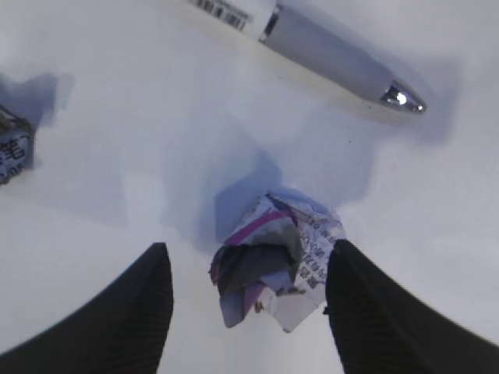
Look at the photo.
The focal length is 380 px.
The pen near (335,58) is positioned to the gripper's right.
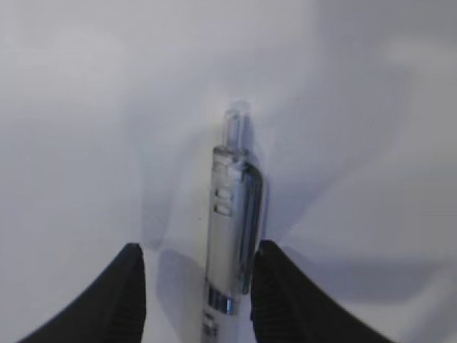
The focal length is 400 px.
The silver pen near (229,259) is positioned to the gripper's right.
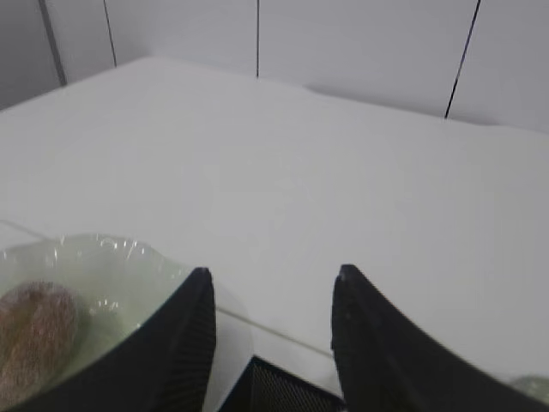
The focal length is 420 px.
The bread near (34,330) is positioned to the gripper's left.
